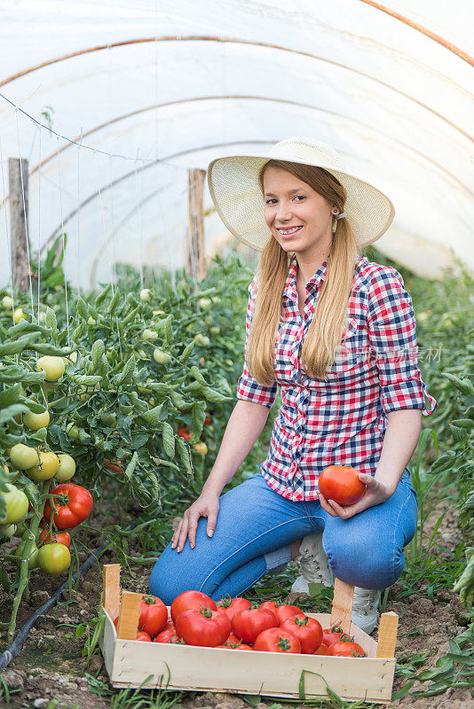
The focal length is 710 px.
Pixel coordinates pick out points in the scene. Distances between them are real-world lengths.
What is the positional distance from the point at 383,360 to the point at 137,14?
6.69 ft

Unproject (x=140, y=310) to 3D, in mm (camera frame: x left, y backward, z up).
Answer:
(365, -2703, 167)

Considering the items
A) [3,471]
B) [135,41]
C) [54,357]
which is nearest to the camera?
[3,471]

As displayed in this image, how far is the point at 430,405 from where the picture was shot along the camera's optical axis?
2.06 m

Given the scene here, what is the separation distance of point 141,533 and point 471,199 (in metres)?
3.25

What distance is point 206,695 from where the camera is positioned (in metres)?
1.59

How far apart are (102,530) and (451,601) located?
1089mm

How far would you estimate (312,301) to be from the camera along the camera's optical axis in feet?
7.04

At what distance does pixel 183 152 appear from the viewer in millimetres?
5375

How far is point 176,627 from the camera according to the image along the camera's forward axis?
1.62 m

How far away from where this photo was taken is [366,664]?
5.22ft

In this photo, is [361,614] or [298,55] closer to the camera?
[361,614]

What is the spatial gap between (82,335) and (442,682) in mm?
1436

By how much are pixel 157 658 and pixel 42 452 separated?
21.8 inches

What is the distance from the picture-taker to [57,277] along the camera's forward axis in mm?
3496

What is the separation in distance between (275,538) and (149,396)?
586 mm

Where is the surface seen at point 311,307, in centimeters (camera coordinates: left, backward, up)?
(-22, -214, 14)

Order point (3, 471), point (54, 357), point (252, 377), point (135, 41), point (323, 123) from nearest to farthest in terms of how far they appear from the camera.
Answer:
point (3, 471) < point (54, 357) < point (252, 377) < point (135, 41) < point (323, 123)

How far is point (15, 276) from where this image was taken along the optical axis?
3.27m

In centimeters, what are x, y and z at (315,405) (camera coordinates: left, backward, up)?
(-23, -210, -15)

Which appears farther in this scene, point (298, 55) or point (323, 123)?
point (323, 123)

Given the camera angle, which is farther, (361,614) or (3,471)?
(361,614)

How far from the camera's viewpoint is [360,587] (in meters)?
1.94
